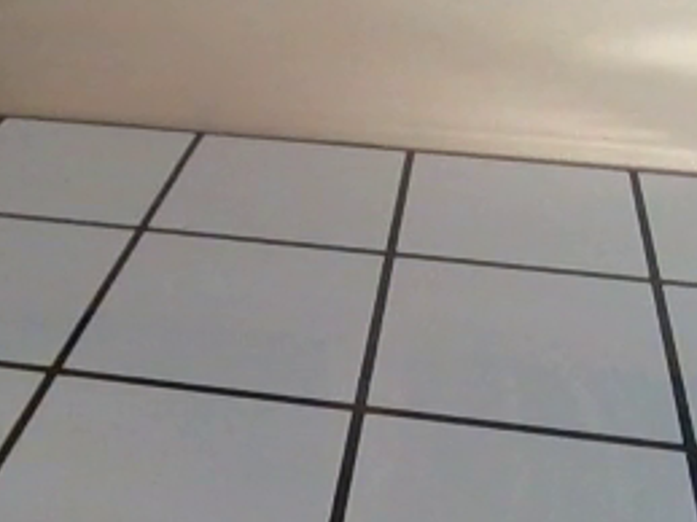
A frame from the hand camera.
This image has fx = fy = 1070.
Of point (170,39) and point (598,364), nearest the camera position is point (598,364).
Going straight from point (614,520) to point (598,364) covers 3.0 inches.
The distance from the camera to point (52,238) is 16.3 inches.
In this photo, of point (596,504) and point (590,265), the more distant one is point (590,265).
